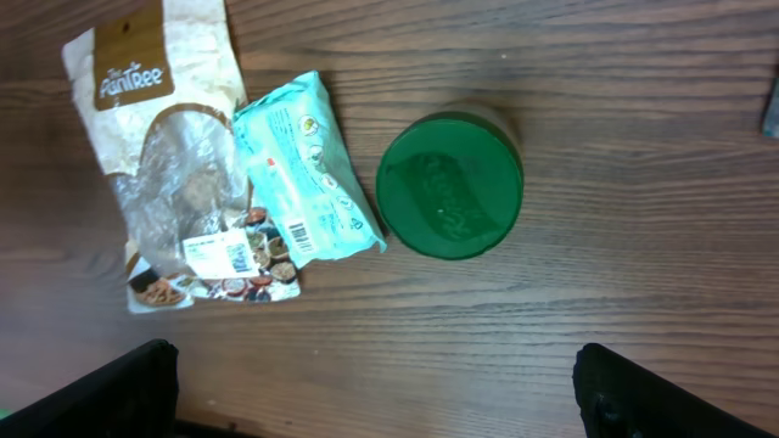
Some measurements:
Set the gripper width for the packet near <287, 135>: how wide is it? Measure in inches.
3 in
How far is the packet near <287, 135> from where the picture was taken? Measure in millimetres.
243 mm
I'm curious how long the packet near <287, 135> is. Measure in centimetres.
12 cm
